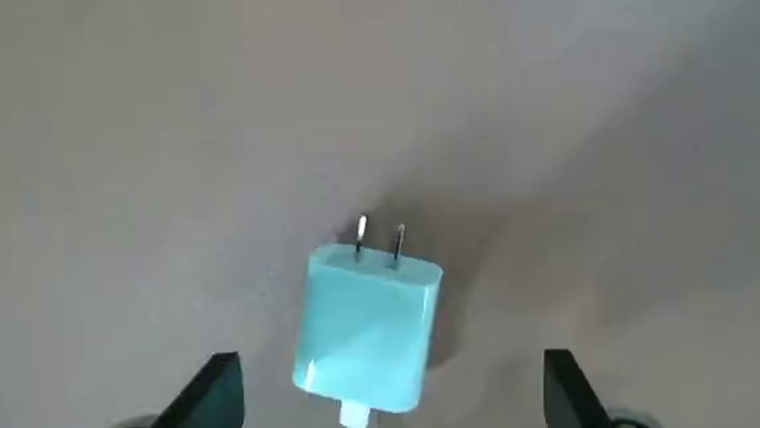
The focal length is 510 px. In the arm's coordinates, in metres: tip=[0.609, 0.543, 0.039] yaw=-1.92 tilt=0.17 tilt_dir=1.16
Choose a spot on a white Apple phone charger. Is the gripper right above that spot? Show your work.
White Apple phone charger: at (366, 327)
Where the gripper would land: (398, 352)
Offset right in the image ≈ -0.010 m
Offset up in the image ≈ 0.007 m
Image right, in the arm's axes = (cos(yaw), sin(yaw)) = (cos(-1.92), sin(-1.92)) = (-0.342, -0.940)
Image up, in the arm's axes = (-sin(yaw), cos(yaw)) = (0.940, -0.342)
Move = offset right * image right + offset up * image up = -0.010 * (-0.342, -0.940) + 0.007 * (0.940, -0.342) = (0.010, 0.007) m
Goal = tip + move = (0.609, 0.543) + (0.010, 0.007) = (0.619, 0.550) m
Length of the move = sqrt(0.010^2 + 0.007^2) = 0.012 m
Lined up (within 0.02 m)? 0.012 < 0.02, so yes
